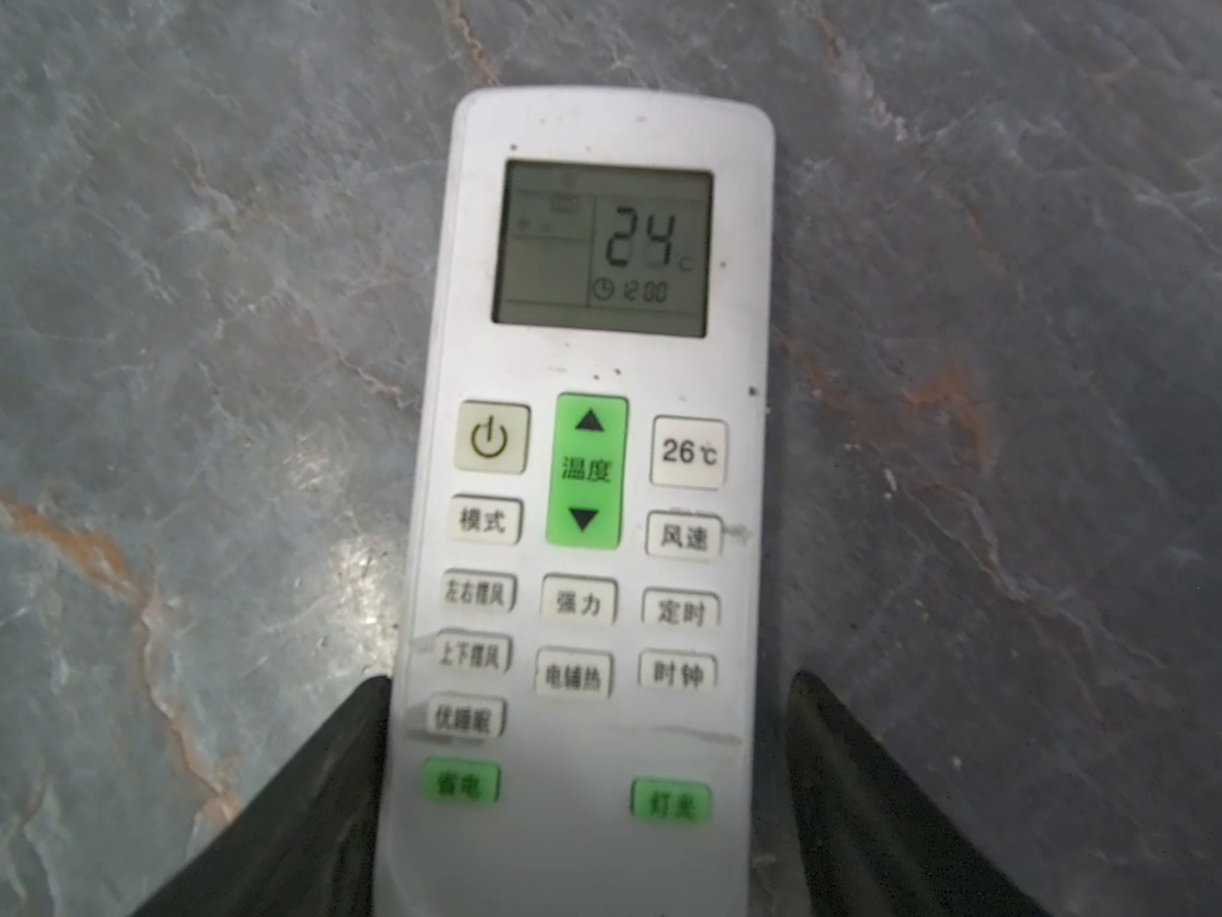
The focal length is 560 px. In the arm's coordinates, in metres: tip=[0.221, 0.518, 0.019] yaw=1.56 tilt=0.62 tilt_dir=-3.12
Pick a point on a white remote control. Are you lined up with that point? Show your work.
White remote control: pixel (610, 370)
Where the gripper would land if lowered vertically: (585, 716)
Gap right in the picture: about 0.004 m
Gap up in the picture: about 0.053 m
Picture right, in the arm's axes = (cos(yaw), sin(yaw)) = (cos(1.56), sin(1.56)) = (0.011, 1.000)
Picture up, in the arm's axes = (-sin(yaw), cos(yaw)) = (-1.000, 0.011)
Move = gap right * picture right + gap up * picture up = 0.004 * (0.011, 1.000) + 0.053 * (-1.000, 0.011) = (-0.053, 0.005) m
Target = tip + move = (0.221, 0.518) + (-0.053, 0.005) = (0.168, 0.523) m
Distance to move = sqrt((-0.053)^2 + 0.005^2) = 0.053 m
Lined up (within 0.02 m)? 0.053 >= 0.02, so no
